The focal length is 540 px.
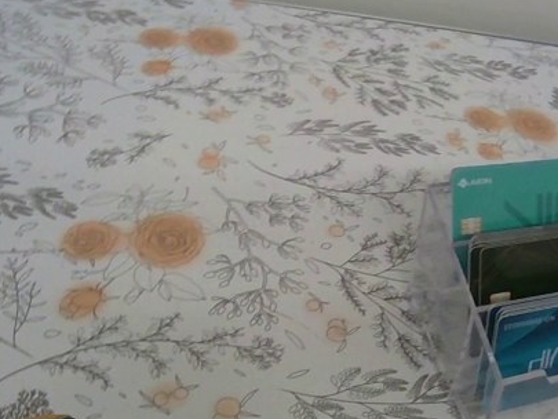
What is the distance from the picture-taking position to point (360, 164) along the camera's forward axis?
1.200 feet

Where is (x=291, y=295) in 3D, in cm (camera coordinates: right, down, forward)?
(0.7, 4.7, 29.2)

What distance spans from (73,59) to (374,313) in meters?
0.29

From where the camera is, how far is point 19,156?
34.5cm

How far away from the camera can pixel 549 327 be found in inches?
9.30

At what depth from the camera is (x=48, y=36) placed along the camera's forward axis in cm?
43.0

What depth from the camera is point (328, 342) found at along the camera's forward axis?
27.5 centimetres

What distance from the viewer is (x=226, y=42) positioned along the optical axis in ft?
1.47

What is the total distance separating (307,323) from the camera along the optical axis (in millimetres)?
282

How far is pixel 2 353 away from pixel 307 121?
237 millimetres

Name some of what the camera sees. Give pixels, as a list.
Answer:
- clear stand (481, 383)

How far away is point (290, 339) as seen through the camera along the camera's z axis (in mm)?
275

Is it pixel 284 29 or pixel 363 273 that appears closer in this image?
pixel 363 273

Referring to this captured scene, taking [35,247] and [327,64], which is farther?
[327,64]

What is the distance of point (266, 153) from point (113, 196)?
3.93 inches

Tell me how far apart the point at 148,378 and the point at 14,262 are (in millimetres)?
99

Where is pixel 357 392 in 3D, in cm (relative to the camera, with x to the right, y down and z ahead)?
(3.8, 8.9, 25.8)

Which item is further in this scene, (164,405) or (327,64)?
(327,64)
